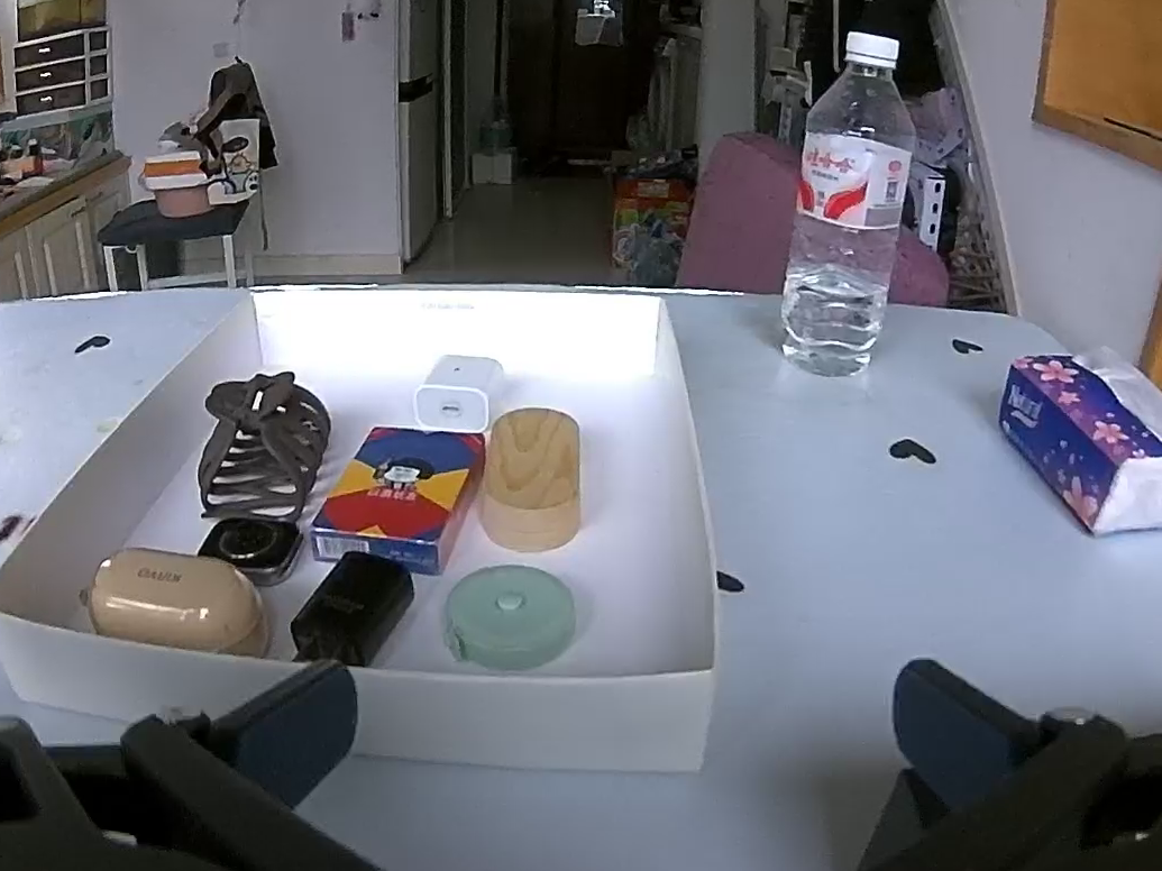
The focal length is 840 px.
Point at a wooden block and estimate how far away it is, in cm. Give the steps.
Pixel: (536, 448)
Edge pixels: (483, 480), (579, 480)
Size in pixels = 579 - 483 = 96 px
Real size ≈ 4.3 cm
Depth = focal length · real size / size in pixels = 840 · 4.3 / 96 = 37.6 cm
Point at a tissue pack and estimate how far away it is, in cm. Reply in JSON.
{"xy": [1109, 443], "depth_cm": 38.2}
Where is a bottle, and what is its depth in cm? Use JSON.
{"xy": [860, 129], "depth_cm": 46.2}
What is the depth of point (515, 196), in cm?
388.2
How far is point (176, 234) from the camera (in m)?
2.02
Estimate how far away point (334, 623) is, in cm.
29.0
